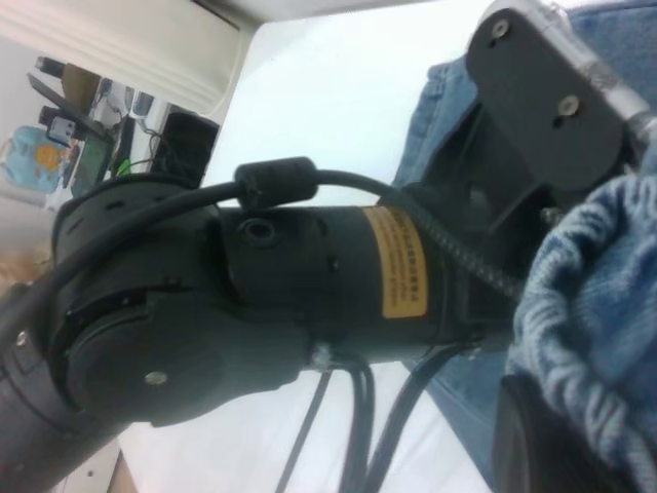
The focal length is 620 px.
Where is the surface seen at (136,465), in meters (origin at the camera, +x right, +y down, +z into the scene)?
(-0.231, 0.266, 0.783)

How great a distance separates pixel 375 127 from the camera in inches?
21.55

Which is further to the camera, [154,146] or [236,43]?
[154,146]

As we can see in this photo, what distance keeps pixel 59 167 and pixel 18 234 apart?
1.161 ft

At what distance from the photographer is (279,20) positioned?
0.828 meters

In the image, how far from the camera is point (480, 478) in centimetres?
36.4

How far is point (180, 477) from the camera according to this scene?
0.672 m

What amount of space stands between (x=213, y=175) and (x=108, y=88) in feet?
5.273

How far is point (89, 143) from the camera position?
213.1 cm

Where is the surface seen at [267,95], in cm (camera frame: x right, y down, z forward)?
(-6.6, -18.8, 74.9)

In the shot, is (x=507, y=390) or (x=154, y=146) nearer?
(x=507, y=390)

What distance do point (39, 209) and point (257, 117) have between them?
7.610ft

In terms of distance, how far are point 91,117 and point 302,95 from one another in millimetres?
1940

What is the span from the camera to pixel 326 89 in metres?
0.634

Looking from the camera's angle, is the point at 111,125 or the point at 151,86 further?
the point at 111,125

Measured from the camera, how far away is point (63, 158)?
2.613m

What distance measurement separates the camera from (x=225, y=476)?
59.3 cm

